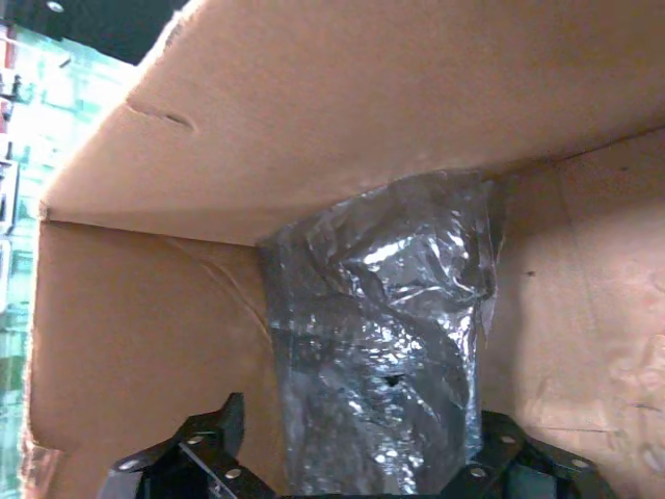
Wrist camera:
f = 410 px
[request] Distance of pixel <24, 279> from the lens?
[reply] 453.9 cm.
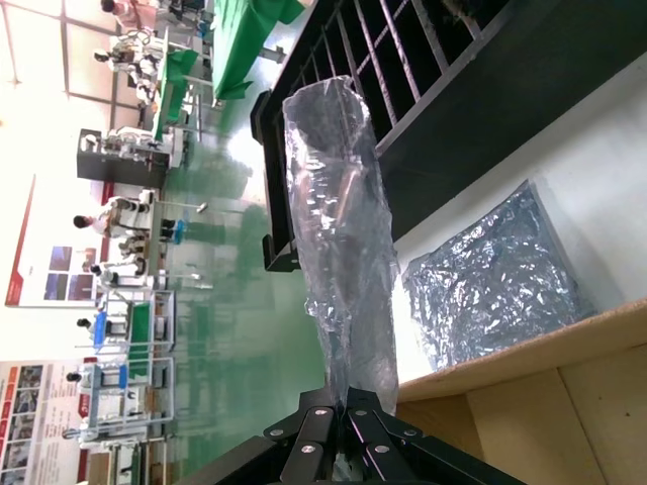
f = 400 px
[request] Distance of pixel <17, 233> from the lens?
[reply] 676.8 cm.
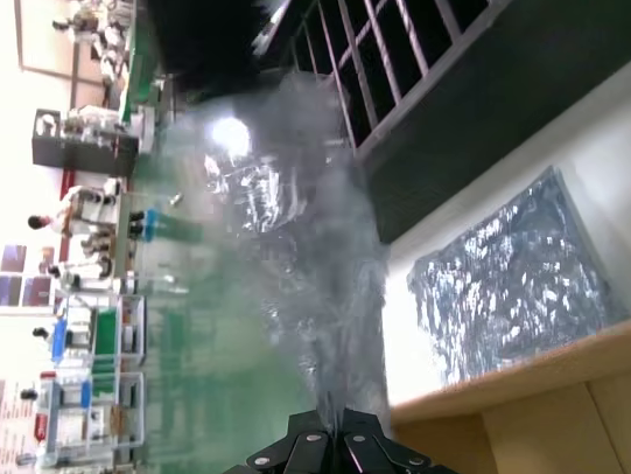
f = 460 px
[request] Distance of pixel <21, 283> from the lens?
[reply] 694.4 cm.
